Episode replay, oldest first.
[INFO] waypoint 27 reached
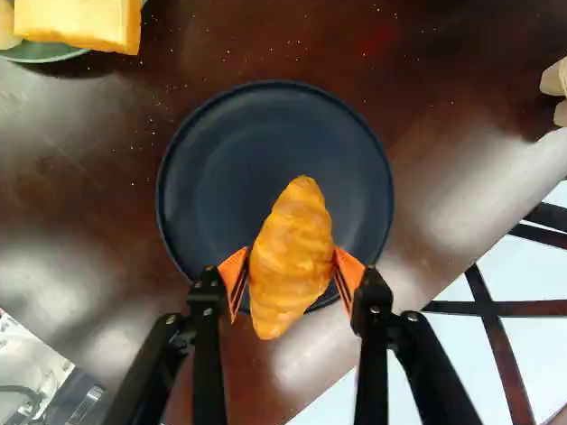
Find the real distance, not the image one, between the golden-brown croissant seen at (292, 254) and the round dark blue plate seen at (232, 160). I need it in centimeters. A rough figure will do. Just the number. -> 13
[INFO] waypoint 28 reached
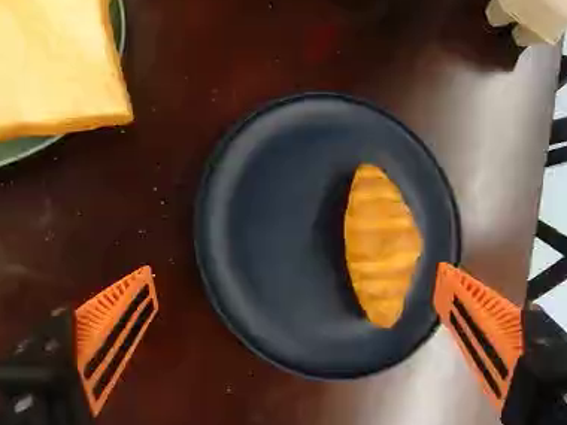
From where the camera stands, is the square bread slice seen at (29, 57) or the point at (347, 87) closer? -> square bread slice seen at (29, 57)
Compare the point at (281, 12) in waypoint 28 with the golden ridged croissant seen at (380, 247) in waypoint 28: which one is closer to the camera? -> golden ridged croissant seen at (380, 247) in waypoint 28
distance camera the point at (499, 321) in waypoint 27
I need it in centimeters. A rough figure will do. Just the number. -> 37
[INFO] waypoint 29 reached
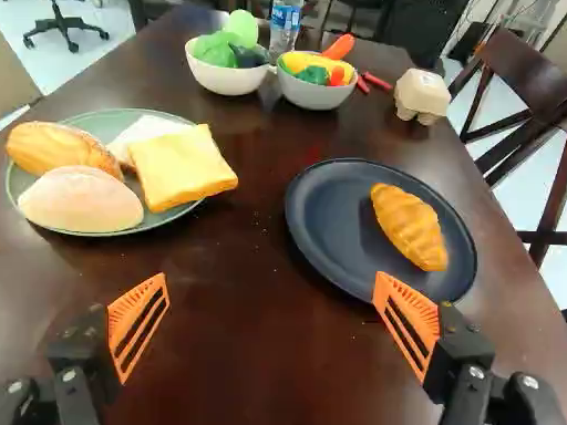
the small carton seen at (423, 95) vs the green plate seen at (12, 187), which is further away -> small carton
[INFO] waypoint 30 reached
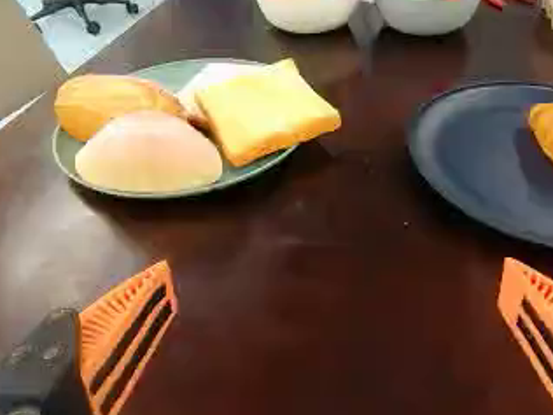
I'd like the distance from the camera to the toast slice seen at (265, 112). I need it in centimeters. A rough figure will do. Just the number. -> 40
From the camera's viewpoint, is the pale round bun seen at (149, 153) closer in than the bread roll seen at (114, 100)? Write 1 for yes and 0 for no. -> 1
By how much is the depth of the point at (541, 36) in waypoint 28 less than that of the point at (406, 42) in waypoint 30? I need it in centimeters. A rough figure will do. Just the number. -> 17
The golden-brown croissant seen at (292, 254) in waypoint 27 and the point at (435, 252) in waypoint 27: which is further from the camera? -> point at (435, 252) in waypoint 27
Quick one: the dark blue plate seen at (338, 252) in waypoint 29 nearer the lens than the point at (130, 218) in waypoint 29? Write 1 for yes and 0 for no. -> 0
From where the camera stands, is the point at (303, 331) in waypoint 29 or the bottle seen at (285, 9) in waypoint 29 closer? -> point at (303, 331) in waypoint 29
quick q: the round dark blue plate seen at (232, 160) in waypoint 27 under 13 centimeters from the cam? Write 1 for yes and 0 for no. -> 0
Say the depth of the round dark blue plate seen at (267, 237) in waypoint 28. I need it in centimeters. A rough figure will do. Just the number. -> 31
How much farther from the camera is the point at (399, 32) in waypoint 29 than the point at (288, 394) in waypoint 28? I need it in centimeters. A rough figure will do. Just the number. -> 249
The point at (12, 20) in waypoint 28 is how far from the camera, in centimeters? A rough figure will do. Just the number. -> 25
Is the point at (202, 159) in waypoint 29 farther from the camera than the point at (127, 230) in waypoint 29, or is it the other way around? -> point at (202, 159) in waypoint 29
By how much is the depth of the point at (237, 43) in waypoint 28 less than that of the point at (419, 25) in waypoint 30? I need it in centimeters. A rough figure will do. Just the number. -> 22
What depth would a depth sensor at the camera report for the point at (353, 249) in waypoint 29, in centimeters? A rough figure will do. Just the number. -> 33
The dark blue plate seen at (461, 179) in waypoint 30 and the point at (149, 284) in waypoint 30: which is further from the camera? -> dark blue plate seen at (461, 179) in waypoint 30
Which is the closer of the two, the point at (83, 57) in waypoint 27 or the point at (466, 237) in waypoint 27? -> point at (83, 57) in waypoint 27
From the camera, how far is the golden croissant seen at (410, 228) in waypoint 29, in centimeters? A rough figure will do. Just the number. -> 33
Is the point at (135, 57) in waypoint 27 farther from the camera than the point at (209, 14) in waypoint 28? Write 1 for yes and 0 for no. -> 0
